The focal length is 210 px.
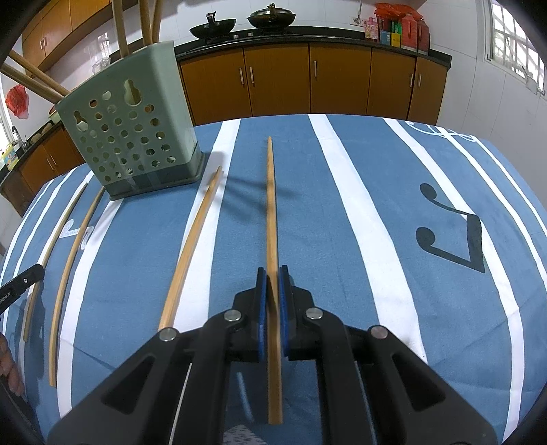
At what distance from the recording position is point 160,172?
18.9cm

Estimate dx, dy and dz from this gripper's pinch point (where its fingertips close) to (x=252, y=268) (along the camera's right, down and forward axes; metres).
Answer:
(-0.015, -0.007, 0.009)

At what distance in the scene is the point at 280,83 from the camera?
3.491 feet

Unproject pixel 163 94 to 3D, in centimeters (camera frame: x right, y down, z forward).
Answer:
(-8.8, -10.4, 13.0)

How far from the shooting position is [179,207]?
18.2 cm

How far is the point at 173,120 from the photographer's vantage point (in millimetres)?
152

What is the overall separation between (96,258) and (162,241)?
83mm

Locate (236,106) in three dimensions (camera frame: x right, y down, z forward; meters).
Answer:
(-0.223, -0.730, 1.155)

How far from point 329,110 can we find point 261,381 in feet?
4.802

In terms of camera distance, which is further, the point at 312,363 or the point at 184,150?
the point at 184,150

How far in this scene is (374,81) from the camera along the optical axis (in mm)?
1045

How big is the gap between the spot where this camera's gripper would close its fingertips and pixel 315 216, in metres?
0.062

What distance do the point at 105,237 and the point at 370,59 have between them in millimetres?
1526

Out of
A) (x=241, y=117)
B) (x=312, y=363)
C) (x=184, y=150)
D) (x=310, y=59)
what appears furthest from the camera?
(x=241, y=117)

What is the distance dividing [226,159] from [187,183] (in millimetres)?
52

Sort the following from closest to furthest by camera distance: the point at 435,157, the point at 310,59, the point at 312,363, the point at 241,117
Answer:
the point at 312,363 → the point at 435,157 → the point at 310,59 → the point at 241,117

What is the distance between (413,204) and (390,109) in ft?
4.957

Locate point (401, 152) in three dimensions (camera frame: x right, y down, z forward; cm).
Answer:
(16.5, -9.0, 22.1)

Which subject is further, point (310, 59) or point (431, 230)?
point (310, 59)

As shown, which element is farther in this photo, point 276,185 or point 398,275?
point 276,185

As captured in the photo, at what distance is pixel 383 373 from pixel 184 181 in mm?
218

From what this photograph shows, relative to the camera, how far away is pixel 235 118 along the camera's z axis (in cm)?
122.2

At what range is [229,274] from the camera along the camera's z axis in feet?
0.446

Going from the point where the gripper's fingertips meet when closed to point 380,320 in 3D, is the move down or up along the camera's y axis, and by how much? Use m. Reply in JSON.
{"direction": "down", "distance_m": 0.023}

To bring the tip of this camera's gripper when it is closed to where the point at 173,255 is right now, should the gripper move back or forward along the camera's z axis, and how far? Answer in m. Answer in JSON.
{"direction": "forward", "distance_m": 0.019}

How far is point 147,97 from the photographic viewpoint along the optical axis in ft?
0.414

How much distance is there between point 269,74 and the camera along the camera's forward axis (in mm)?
1014
